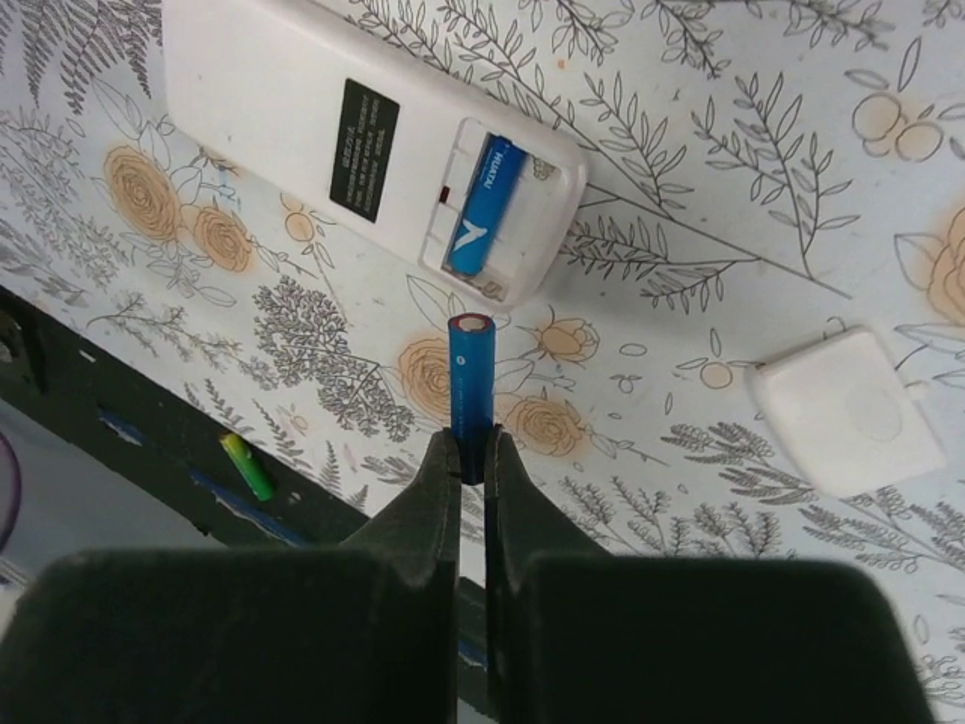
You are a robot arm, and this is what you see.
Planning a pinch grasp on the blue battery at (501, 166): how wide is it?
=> 0.4 in
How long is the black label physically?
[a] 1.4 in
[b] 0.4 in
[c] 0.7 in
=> a
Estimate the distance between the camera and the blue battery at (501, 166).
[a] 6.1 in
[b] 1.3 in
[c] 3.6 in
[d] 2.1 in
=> a
